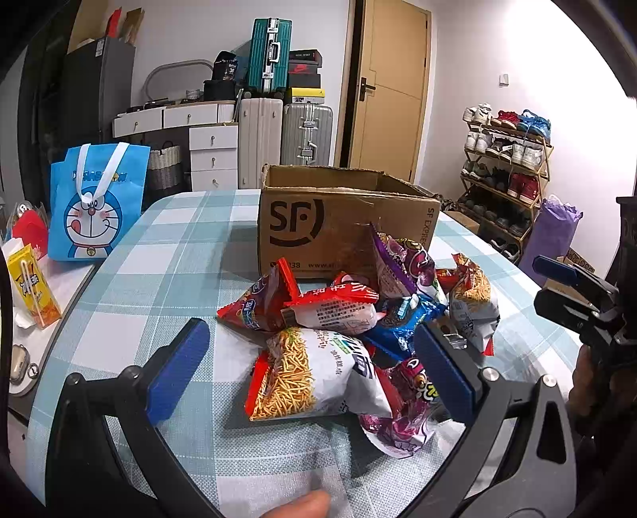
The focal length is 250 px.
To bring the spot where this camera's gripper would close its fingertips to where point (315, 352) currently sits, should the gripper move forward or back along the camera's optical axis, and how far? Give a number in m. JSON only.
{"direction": "forward", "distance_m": 0.043}

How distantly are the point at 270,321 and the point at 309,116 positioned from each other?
199.4 centimetres

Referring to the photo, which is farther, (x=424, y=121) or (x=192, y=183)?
(x=424, y=121)

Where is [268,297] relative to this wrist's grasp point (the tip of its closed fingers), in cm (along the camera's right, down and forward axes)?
(-4.1, 1.1, 10.1)

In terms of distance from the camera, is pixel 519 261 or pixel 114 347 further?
pixel 519 261

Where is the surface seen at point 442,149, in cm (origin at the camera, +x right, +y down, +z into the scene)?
(171.2, -130.7, 268.1)

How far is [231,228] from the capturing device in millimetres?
479

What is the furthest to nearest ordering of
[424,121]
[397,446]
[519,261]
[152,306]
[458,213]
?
1. [424,121]
2. [458,213]
3. [519,261]
4. [152,306]
5. [397,446]

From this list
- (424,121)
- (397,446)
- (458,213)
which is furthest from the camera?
(424,121)

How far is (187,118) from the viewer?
67.73 inches

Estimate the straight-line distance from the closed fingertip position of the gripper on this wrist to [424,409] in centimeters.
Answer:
12.5

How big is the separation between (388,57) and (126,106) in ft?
10.176

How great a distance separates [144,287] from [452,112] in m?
3.391

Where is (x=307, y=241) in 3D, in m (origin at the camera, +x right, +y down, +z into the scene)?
(-0.004, -0.010, 0.296)

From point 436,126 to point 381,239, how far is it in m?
3.374

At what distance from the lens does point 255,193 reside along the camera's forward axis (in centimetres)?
67.8

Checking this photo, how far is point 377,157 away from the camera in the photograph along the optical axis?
3.032 meters

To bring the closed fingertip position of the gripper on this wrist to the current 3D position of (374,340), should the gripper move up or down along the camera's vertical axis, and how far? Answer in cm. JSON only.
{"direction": "down", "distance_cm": 5.4}

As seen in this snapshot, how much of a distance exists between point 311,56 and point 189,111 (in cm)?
123.1

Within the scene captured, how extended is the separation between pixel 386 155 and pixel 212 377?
3360 mm

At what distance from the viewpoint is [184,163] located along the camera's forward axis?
2.065 meters

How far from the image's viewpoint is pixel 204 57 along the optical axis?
71.09 inches

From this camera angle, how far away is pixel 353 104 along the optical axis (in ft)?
8.692

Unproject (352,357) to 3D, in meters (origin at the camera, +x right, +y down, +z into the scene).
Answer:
(0.031, 0.080, 0.168)

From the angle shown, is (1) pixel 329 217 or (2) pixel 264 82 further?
(2) pixel 264 82

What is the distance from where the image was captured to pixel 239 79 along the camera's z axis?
68.51 inches

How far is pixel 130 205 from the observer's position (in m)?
0.505
